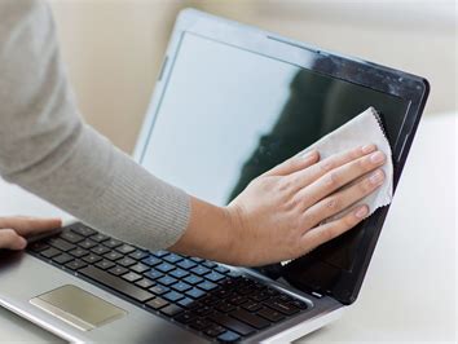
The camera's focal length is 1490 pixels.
will need to grip the laptop screen, how wide is it
The laptop screen: about 0.28 m.
